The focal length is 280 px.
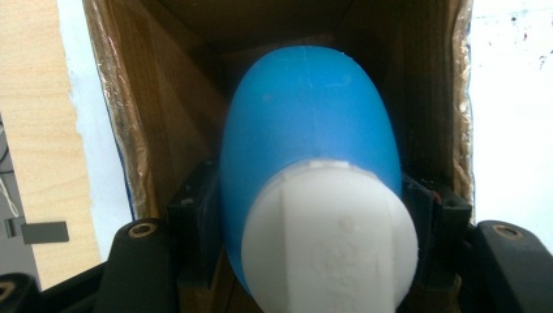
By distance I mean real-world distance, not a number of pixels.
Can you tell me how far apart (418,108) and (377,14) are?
4.4 centimetres

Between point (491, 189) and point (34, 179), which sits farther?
point (34, 179)

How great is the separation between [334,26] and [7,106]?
307 millimetres

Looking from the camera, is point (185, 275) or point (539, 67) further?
point (539, 67)

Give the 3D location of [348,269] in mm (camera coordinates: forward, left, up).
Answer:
(51, -13, -20)

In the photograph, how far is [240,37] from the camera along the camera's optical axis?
0.608 feet

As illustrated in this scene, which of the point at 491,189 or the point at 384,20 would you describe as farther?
the point at 491,189

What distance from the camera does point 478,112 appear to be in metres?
0.236

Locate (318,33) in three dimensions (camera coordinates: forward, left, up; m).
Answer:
(0.217, -0.032, 0.095)

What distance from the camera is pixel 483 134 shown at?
0.781 feet

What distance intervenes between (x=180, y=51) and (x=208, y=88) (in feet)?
0.128

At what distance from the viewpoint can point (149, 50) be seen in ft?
0.325

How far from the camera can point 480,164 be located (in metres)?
0.242

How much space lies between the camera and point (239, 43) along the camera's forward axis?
0.202 meters

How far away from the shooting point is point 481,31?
227mm

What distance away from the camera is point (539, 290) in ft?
0.167

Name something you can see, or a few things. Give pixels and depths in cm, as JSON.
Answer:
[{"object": "blue bottle", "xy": [311, 123], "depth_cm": 7.0}, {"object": "white cap", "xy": [329, 248], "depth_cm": 5.2}]

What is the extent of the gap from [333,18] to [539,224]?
0.253m
